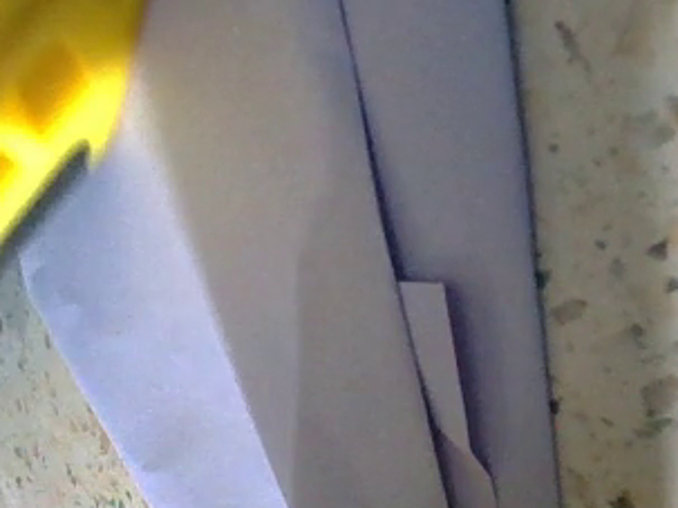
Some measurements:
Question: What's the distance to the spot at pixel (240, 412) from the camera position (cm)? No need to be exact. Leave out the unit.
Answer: 10

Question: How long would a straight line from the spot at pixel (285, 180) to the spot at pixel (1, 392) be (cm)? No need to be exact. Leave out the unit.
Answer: 10

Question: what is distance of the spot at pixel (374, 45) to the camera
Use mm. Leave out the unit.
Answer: 74

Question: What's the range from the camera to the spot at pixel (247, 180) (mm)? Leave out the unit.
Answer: 86

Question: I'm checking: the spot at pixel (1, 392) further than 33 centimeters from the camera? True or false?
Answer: false

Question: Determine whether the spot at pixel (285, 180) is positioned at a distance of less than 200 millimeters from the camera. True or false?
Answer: true

